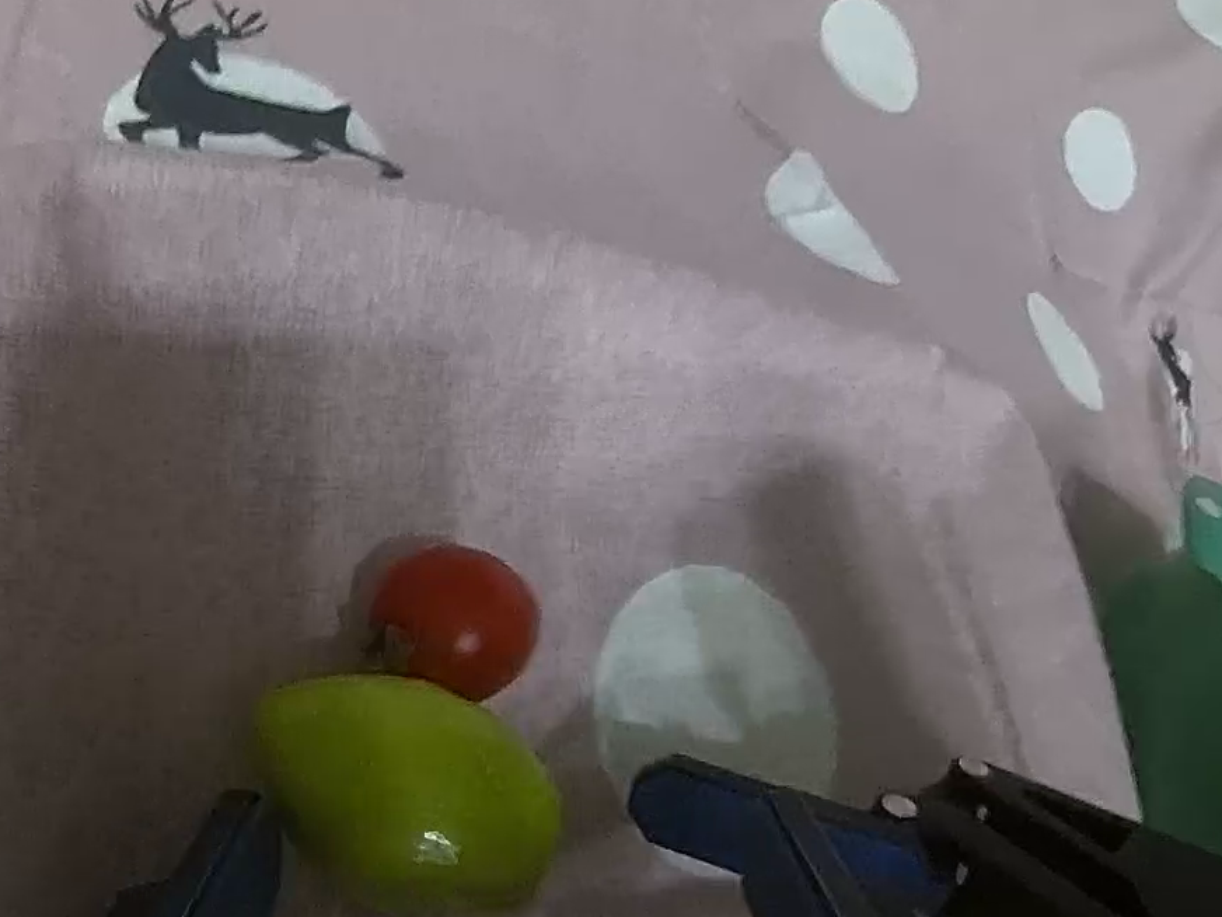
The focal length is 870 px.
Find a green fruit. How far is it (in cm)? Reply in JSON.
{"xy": [408, 813], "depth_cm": 11.3}
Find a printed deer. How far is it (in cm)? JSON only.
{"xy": [226, 105], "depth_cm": 18.3}
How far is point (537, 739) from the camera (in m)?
0.164
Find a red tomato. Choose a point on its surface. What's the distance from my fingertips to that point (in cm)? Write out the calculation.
Where the fingertips would meet: pixel (511, 803), depth ≈ 13.1 cm
Red tomato: pixel (454, 617), depth ≈ 14.1 cm
Forward = object depth - fingertip depth = 14.1 - 13.1 = 1.0 cm
Right of the fingertips ≈ -0.9 cm
Down from the fingertips ≈ -2.8 cm
Distance = sqrt(forward^2 + right^2 + down^2) = sqrt(1.0^2 + (-0.9)^2 + (-2.8)^2) = 3.1 cm
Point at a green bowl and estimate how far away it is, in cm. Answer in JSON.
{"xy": [1221, 687], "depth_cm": 18.4}
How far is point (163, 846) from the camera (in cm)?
11.8
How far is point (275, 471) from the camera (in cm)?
15.0
